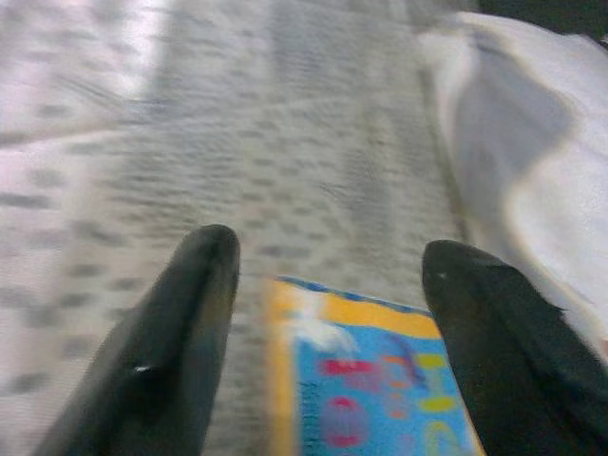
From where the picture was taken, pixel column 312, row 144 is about 23.6 cm away.
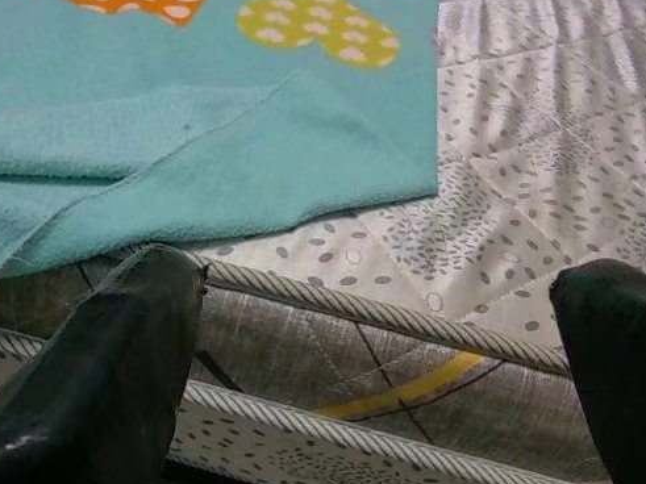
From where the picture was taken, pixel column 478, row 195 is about 33.2 cm away.
